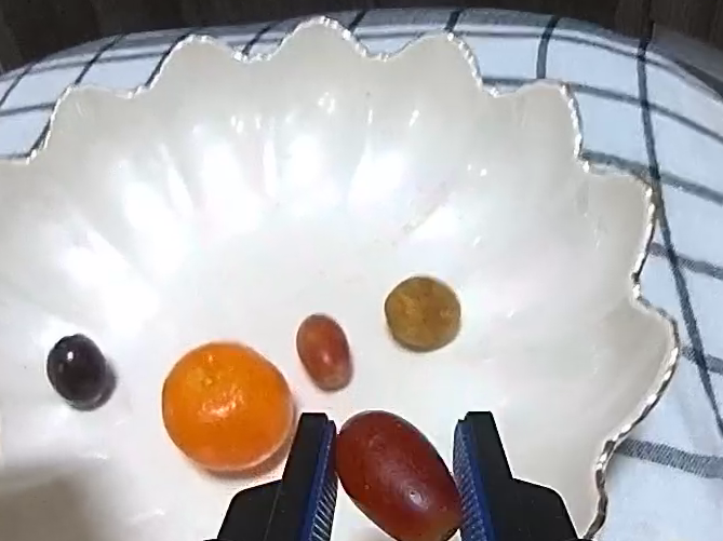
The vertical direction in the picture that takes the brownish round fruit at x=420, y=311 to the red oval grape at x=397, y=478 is down.
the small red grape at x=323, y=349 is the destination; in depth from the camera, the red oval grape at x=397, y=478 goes farther
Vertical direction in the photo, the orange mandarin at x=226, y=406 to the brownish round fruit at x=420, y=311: up.
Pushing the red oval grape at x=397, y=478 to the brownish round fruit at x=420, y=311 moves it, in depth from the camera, farther
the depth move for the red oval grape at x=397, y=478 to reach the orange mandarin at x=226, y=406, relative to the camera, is farther
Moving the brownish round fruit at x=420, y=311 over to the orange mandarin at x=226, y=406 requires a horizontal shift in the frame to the left.
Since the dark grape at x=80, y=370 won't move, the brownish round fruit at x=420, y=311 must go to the left in the image to meet it.
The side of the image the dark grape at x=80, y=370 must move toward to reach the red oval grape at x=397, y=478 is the right.
